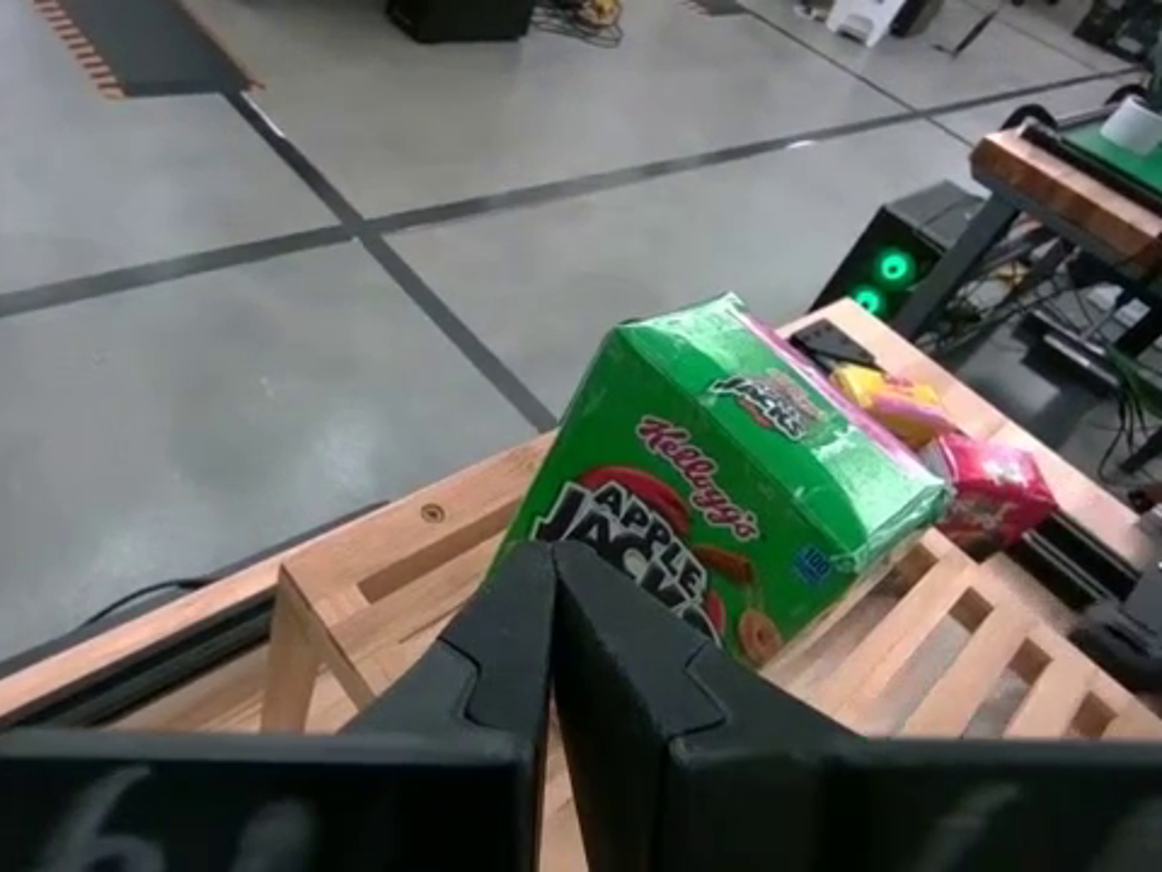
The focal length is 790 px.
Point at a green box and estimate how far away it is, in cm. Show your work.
Pixel: (725, 475)
Edges: (571, 402), (884, 555)
Span in pixels = √((884 - 571)² + (555 - 402)²) = 348 px
Real span ≈ 7.6 cm
Distance = focal length · real span / span in pixels = 790 · 7.6 / 348 = 17.3 cm
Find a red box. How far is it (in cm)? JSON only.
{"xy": [1003, 500], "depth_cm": 47.6}
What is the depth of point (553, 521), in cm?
20.7
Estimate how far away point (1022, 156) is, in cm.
133.2
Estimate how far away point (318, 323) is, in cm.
188.4
